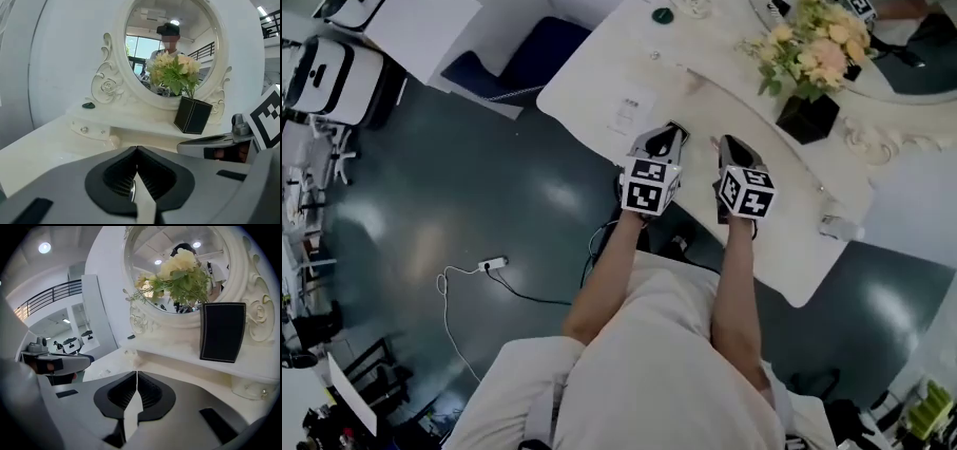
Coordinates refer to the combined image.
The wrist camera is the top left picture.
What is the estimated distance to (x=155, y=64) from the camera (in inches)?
9.69

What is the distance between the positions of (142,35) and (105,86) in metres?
0.284

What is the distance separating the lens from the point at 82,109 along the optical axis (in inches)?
12.54

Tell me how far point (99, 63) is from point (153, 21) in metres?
0.327

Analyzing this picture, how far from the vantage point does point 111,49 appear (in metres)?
0.306

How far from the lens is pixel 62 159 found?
186 millimetres

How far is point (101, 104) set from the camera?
14.91 inches

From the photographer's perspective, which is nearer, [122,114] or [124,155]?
[124,155]

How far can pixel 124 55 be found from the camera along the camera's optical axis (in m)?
0.308

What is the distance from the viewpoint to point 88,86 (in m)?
0.391

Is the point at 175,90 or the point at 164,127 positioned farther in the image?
the point at 164,127

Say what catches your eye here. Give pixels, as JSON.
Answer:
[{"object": "mirror", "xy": [144, 30]}]

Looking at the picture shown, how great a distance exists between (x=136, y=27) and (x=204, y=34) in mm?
347

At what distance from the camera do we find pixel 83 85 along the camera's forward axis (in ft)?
1.283

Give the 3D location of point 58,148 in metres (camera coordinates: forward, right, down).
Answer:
(0.212, -0.250, 0.121)

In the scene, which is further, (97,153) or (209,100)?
(209,100)

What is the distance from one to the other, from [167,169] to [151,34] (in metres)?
0.470

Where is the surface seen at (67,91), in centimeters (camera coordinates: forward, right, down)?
(40.3, -39.8, -10.6)
